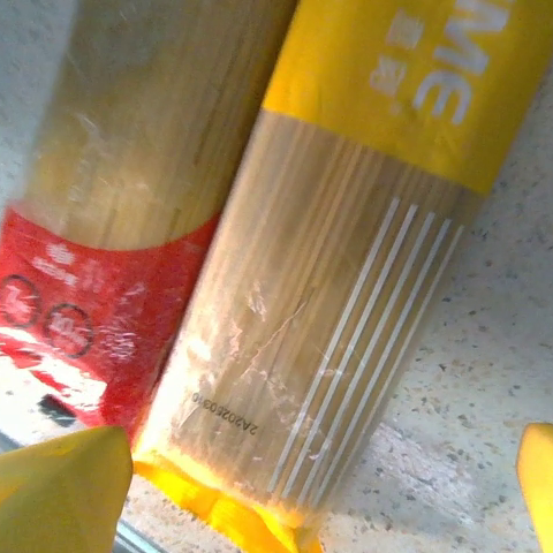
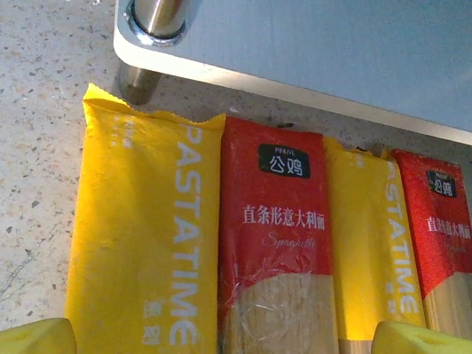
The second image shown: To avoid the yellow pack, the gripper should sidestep right.
